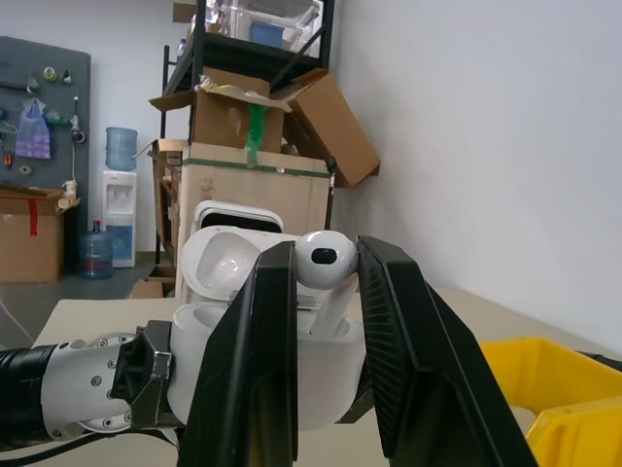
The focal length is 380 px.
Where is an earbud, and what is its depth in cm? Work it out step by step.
Position in the image: (327, 257)
Edge pixels: (326, 231), (326, 289)
Size in pixels = 289 - 231 = 58 px
Real size ~ 1.5 cm
Distance = focal length * real size / size in pixels = 380 * 1.5 / 58 = 9.8 cm
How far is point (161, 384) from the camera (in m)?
0.12
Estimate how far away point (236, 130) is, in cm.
97.0
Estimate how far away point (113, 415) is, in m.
0.23
